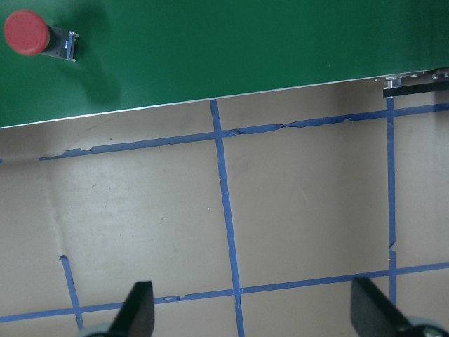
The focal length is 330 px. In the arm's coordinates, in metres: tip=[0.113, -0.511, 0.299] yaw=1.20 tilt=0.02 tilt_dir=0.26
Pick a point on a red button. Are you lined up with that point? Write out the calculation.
Red button: pixel (27, 35)
Where the gripper would land: (231, 181)
Error right in the image ≈ -0.187 m
Error up in the image ≈ 0.164 m
Image right, in the arm's axes = (cos(yaw), sin(yaw)) = (cos(1.20), sin(1.20)) = (0.362, 0.932)
Image up, in the arm's axes = (-sin(yaw), cos(yaw)) = (-0.932, 0.362)
Move = error right × image right + error up × image up = -0.187 × (0.362, 0.932) + 0.164 × (-0.932, 0.362) = (-0.221, -0.115) m
Goal = tip + move = (0.113, -0.511) + (-0.221, -0.115) = (-0.108, -0.626) m
Distance to move = √((-0.221)² + (-0.115)²) = 0.249 m
Lined up (within 0.02 m)? 0.249 ≥ 0.02, so no
